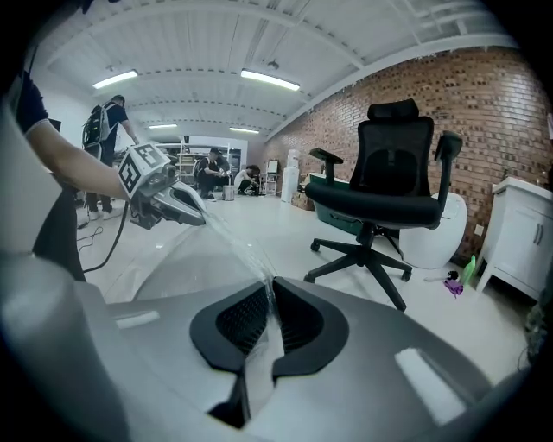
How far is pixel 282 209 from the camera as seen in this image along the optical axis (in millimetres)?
2246

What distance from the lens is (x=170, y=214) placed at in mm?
203

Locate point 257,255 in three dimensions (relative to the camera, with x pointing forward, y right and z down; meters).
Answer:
(0.787, -0.112, 0.234)

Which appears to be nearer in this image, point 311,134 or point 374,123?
point 374,123

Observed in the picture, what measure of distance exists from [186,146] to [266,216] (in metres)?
5.180

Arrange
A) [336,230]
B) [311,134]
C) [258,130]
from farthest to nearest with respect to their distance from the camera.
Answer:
[258,130] → [311,134] → [336,230]

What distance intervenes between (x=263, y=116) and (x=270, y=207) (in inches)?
147.09

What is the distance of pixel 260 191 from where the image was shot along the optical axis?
4385 millimetres

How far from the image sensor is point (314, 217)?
1.837 meters

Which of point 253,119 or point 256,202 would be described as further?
point 253,119

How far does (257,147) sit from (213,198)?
3.989m

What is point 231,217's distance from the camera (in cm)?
149.3

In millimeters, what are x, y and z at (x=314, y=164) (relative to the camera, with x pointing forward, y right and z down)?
(2649, 841, -1147)

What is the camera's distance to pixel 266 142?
219.58 inches

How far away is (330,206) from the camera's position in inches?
17.56

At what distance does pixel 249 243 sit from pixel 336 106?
2.848 meters

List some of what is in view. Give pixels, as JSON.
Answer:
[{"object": "film", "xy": [232, 250]}]

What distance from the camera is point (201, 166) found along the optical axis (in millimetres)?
2396
